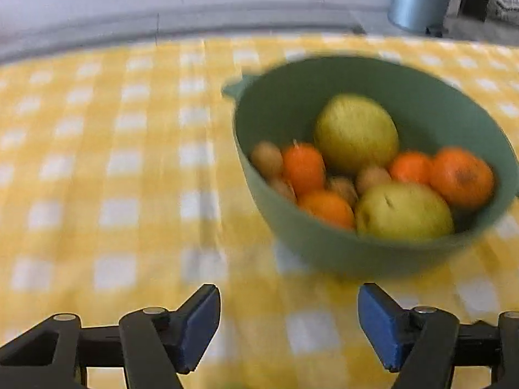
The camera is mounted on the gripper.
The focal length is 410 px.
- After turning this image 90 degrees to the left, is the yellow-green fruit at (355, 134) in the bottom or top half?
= top
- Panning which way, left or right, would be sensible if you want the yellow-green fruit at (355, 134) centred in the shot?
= right
